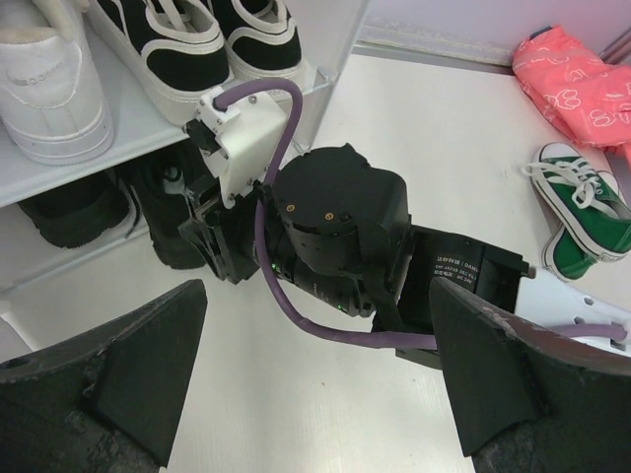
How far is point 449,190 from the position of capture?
2.041 ft

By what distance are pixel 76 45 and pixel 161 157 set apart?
15.1cm

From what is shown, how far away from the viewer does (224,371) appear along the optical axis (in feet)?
1.410

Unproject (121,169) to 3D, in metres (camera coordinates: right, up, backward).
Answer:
(-0.216, 0.071, -0.412)

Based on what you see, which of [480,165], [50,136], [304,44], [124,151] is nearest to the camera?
[50,136]

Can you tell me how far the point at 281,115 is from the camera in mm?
256

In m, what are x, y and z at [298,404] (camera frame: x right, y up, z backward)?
(-0.027, -0.193, -0.439)

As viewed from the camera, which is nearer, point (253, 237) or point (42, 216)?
point (253, 237)

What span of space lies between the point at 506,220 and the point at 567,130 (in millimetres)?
266

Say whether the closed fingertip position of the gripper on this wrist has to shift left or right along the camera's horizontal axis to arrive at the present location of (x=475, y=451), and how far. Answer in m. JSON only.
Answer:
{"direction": "right", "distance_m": 0.045}

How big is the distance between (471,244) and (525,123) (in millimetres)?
626

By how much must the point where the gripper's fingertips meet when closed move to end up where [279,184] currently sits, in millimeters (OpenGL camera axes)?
(-20, 46, -54)

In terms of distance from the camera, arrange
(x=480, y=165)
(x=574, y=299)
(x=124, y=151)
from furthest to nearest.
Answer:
1. (x=480, y=165)
2. (x=124, y=151)
3. (x=574, y=299)

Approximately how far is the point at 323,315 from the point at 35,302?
31.8cm

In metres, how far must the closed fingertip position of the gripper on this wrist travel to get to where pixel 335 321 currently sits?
0.352

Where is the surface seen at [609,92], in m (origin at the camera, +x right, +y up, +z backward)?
(0.536, 0.268, -0.708)

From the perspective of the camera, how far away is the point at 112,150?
13.13 inches

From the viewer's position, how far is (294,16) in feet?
1.311

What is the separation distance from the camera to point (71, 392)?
0.225ft

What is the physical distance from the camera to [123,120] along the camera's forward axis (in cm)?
34.8

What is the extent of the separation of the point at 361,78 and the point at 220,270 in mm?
475

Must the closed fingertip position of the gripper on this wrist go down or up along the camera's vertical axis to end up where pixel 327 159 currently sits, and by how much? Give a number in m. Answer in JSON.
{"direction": "up", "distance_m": 0.060}

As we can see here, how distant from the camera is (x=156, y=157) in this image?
15.89 inches

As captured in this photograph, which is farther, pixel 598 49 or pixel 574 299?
pixel 598 49

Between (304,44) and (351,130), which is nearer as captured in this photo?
(304,44)

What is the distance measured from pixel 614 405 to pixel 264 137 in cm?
22.9

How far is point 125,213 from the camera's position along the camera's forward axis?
43.3 cm
